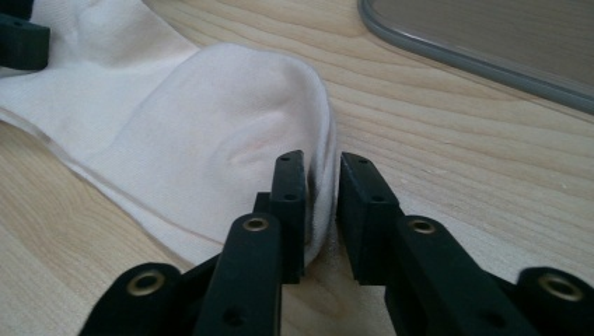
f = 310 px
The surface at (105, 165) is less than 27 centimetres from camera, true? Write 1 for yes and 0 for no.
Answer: 1
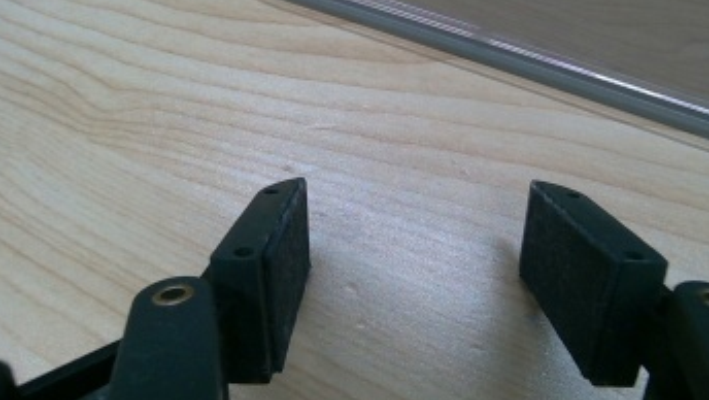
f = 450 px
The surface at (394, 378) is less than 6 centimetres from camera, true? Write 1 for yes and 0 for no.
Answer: 0
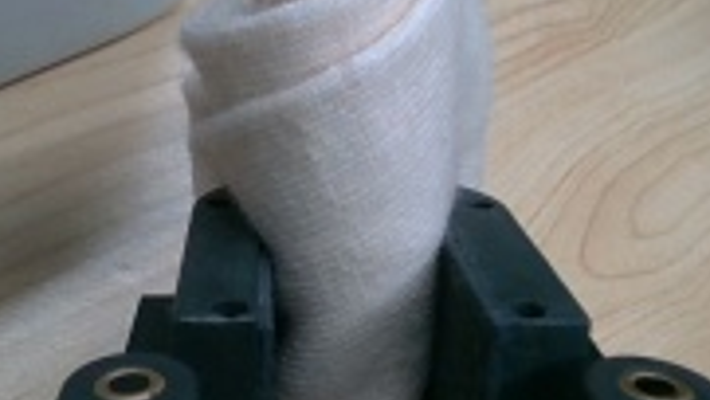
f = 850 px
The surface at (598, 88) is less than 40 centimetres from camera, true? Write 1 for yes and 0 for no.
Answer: 1
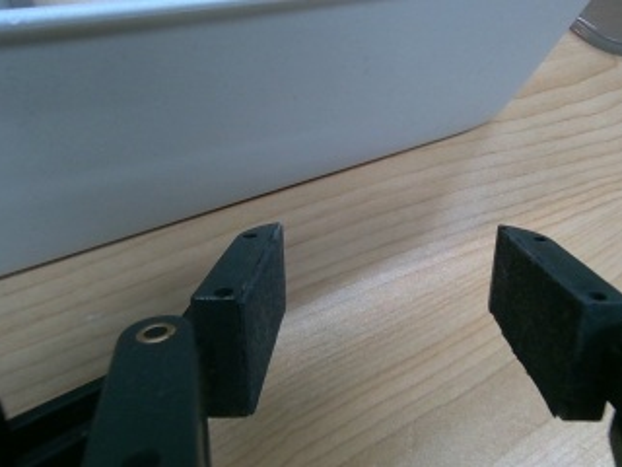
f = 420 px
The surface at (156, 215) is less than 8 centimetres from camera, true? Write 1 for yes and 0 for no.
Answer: 0
